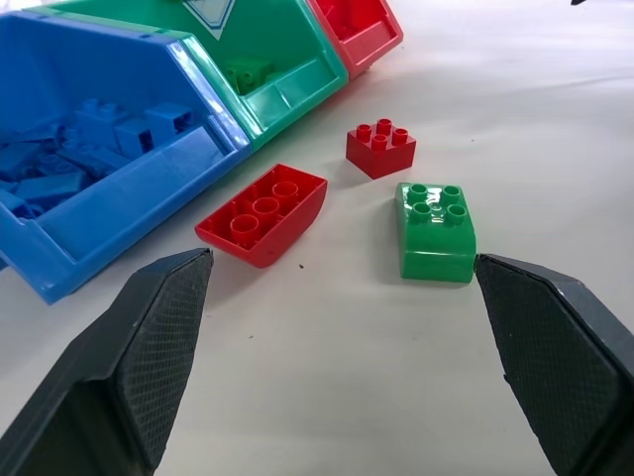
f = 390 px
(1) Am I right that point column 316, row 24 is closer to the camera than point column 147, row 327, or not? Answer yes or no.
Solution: No
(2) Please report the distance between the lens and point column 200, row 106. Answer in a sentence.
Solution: The range from the camera to point column 200, row 106 is 8in.
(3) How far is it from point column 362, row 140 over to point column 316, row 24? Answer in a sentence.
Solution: The Euclidean distance from point column 362, row 140 to point column 316, row 24 measures 4in.
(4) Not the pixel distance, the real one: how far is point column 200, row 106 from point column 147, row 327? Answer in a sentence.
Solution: The actual distance between point column 200, row 106 and point column 147, row 327 is close to 6in.
